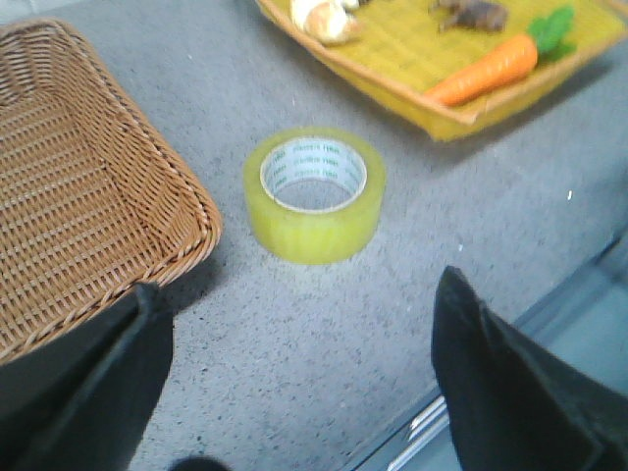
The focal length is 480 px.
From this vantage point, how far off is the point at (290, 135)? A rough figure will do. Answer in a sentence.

The camera sees the point at (290, 135) at a depth of 16 inches.

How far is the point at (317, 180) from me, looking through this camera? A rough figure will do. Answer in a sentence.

Looking through the camera, the point at (317, 180) is about 17 inches away.

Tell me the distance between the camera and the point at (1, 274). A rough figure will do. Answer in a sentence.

Looking through the camera, the point at (1, 274) is about 14 inches away.

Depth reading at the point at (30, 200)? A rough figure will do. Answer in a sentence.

Along the camera's viewing axis, the point at (30, 200) is 15 inches out.

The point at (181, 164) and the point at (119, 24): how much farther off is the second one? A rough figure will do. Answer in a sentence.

The offset in depth of the point at (119, 24) relative to the point at (181, 164) is 10 inches.

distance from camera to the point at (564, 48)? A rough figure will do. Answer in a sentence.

From the lens, the point at (564, 48) is about 20 inches away.

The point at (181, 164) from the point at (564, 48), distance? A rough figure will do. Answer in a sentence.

The distance separating the point at (181, 164) and the point at (564, 48) is roughly 16 inches.

